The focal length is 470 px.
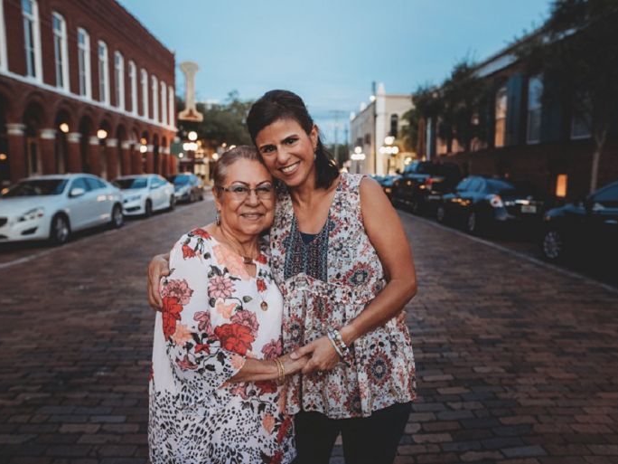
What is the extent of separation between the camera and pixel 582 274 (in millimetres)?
7892

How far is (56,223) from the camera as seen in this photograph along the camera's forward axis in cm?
1092

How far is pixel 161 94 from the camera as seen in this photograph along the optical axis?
34.8 m

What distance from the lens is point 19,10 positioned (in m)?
17.3

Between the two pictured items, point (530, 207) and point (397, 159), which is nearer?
point (530, 207)

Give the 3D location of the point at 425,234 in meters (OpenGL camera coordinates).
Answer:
(3.14, -0.07, -12.63)

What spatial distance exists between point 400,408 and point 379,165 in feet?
183

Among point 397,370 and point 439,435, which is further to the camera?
point 439,435

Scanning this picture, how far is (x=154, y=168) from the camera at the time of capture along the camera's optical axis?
112ft

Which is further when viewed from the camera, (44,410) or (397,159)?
(397,159)

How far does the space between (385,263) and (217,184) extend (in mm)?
701

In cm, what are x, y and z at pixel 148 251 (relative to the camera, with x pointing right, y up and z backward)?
(-347, -43, -1018)

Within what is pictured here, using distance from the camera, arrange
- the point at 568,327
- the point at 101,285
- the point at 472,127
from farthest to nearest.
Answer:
the point at 472,127 → the point at 101,285 → the point at 568,327

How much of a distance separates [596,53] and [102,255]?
507 inches

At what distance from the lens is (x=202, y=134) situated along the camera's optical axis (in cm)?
4491

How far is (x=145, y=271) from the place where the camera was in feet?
26.5

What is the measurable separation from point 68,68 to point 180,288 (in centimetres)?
2352

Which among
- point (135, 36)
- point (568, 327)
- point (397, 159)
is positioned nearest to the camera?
point (568, 327)

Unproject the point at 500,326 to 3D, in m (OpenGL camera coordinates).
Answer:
(2.18, -1.07, -5.31)

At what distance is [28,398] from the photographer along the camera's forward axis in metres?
3.67

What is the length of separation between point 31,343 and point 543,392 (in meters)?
4.84

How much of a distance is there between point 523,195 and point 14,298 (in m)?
10.7

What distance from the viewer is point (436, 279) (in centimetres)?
754
